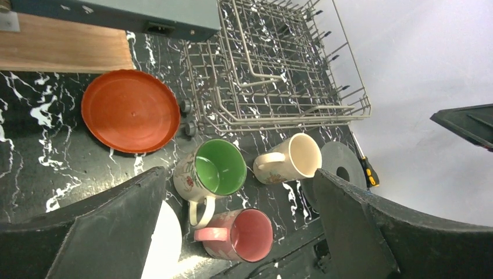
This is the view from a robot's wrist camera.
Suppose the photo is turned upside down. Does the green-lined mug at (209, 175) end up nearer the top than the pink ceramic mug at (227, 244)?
no
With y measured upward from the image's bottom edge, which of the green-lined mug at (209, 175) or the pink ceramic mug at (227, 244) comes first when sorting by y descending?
the green-lined mug
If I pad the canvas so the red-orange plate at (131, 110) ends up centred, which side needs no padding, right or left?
right
